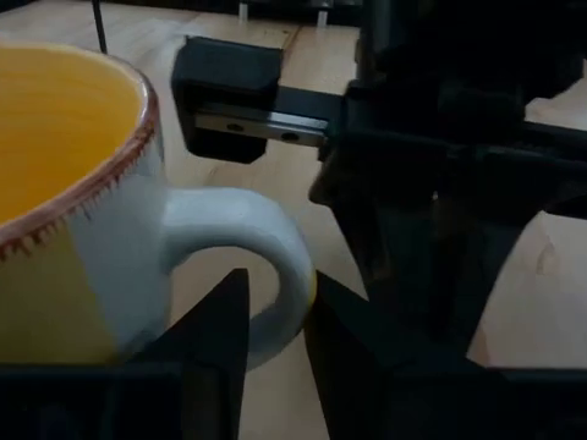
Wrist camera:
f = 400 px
**Question:** For a grab at the centre of this view, which way would the grab be too far relative to the mug seen at <26, 230>, right or left?
**Answer:** right

**Question:** In the camera image, is it false that the mug seen at <26, 230> isn't on the white handle seen at <213, 215>'s left?
**Answer:** yes

